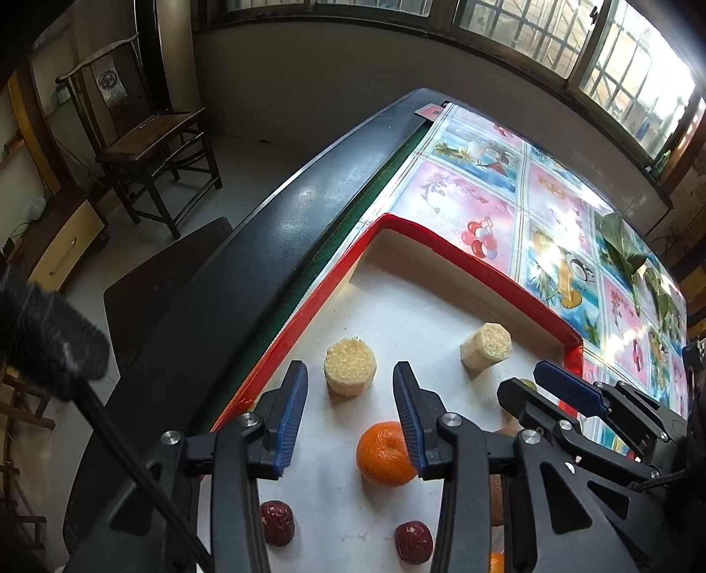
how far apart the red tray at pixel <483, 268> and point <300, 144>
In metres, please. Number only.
1.50

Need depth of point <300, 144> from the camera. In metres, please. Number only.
1.36

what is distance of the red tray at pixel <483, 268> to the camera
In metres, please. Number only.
0.18

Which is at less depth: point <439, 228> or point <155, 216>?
point <439, 228>

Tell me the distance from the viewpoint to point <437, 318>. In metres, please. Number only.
0.19

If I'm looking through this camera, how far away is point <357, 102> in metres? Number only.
1.04

